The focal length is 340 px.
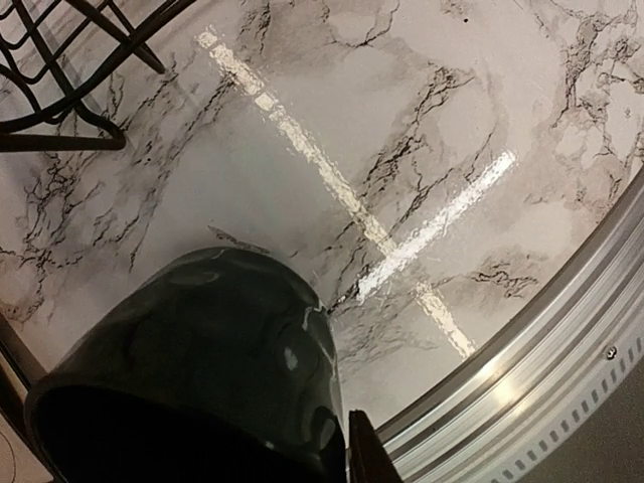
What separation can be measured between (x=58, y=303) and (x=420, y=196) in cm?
18.9

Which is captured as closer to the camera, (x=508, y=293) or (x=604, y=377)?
(x=508, y=293)

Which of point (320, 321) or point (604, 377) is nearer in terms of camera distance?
point (320, 321)

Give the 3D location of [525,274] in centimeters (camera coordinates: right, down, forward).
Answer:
(10.2, 1.3, 15.5)

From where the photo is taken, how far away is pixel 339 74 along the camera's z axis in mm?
130

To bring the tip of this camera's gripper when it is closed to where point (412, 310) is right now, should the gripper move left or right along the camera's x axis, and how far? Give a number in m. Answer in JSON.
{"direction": "right", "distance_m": 0.038}

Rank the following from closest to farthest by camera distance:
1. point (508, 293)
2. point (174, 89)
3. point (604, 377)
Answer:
1. point (174, 89)
2. point (508, 293)
3. point (604, 377)

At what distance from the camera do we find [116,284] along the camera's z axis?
0.456 feet

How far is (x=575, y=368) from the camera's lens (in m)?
0.172

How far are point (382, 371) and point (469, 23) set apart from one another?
175mm

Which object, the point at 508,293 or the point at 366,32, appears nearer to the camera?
the point at 366,32

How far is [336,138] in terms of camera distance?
5.33 inches

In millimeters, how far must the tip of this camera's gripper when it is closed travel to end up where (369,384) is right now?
71

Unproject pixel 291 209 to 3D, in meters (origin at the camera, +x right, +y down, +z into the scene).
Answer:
(-0.015, -0.016, 0.140)

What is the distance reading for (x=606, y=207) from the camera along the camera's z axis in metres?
0.153

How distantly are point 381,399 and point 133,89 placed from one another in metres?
0.192

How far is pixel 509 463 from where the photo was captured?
0.183m

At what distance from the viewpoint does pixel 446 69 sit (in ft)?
0.435

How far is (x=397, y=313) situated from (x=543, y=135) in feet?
0.383

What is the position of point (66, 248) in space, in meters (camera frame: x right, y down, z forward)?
(-0.129, 0.000, 0.133)

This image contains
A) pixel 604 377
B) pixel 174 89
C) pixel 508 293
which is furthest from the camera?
pixel 604 377

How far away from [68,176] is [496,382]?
249 millimetres

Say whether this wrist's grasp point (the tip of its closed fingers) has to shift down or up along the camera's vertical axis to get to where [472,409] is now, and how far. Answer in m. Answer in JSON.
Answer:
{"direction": "down", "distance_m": 0.039}

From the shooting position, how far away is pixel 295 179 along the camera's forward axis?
0.137 m

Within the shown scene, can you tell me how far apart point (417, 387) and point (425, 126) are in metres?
0.128

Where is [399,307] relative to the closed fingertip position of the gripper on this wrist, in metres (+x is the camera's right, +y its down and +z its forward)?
(0.032, -0.026, 0.059)

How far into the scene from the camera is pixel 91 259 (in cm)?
13.6
